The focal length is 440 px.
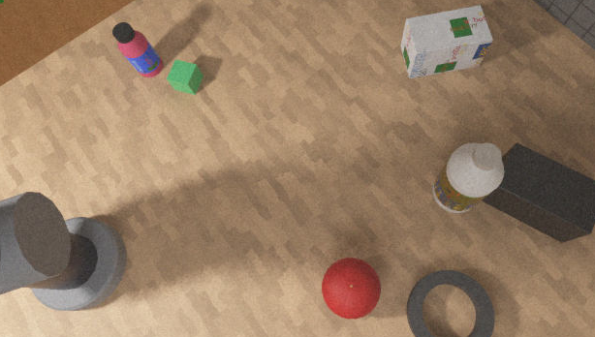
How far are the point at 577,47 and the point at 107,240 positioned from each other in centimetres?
80.0

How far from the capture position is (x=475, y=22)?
654mm

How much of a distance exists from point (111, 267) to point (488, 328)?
1.710ft

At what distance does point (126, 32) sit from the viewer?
0.678 metres

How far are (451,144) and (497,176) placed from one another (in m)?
0.158

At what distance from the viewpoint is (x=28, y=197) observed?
0.510m

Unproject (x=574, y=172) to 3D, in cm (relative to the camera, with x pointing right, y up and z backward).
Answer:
(36.3, -0.6, -56.9)

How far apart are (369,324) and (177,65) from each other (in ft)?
1.642

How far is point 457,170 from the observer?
21.34 inches

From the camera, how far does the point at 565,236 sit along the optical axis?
1.956 feet

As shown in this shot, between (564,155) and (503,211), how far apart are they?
135 mm

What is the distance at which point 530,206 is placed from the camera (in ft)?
1.884

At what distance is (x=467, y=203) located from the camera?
0.592m

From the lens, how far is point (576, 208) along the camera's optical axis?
1.822 feet

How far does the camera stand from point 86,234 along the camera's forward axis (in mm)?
664

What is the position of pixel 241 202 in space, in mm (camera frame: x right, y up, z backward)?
(-86, -53, -690)

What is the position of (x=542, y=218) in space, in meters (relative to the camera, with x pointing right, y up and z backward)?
(0.328, -0.067, -0.586)

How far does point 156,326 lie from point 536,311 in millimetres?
528
